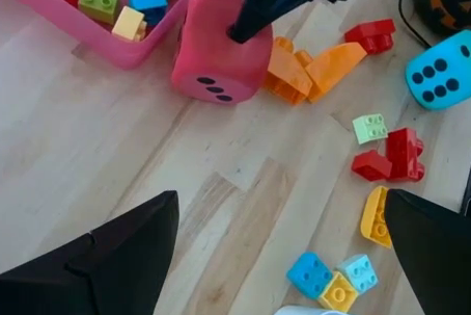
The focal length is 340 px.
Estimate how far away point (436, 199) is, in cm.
44.4
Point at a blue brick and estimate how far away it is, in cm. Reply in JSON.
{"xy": [309, 274], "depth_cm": 33.0}
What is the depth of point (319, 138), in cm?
39.9
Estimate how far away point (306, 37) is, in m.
0.43
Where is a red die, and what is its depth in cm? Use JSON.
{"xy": [220, 70], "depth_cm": 30.3}
